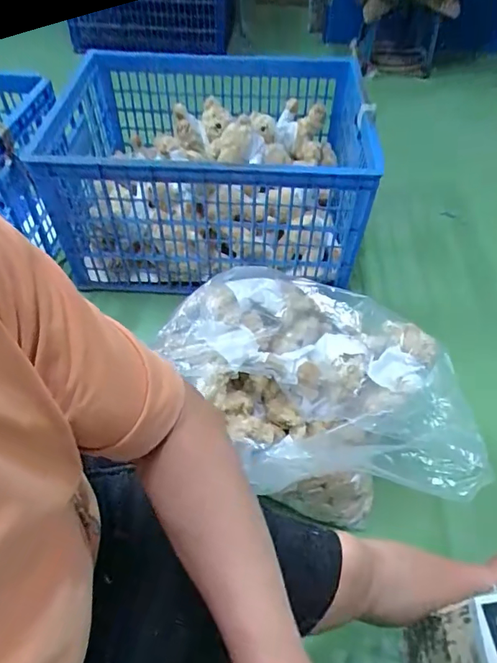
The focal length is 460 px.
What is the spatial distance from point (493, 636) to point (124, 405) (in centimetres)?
46.4

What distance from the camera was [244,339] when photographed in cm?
90.4

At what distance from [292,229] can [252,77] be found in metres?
0.526

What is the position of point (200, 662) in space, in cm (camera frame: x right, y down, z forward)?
(-5.3, 36.6, 51.4)

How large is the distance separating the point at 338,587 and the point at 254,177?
0.837 meters

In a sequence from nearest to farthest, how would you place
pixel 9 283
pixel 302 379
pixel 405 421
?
pixel 9 283 → pixel 405 421 → pixel 302 379

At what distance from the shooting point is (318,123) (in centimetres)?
145.2

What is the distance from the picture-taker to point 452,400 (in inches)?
30.65

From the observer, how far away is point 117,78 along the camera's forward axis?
1.425m

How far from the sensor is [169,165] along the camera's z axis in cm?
106.3

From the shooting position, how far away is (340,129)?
1.535 m

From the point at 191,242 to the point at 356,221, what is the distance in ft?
1.443

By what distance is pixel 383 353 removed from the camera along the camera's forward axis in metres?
0.911

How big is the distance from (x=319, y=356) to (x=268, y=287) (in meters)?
0.182

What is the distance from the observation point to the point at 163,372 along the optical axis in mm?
382

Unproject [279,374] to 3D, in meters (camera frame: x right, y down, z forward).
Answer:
(0.059, 0.080, 0.872)

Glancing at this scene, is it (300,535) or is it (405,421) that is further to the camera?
(405,421)

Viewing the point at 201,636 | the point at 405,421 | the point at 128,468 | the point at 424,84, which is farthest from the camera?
the point at 424,84

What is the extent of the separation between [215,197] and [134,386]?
89.4 cm

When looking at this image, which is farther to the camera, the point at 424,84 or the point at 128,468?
the point at 424,84

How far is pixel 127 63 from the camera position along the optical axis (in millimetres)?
1389

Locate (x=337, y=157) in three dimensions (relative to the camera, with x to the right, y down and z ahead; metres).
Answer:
(0.295, -0.580, 1.546)

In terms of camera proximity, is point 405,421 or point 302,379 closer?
point 405,421
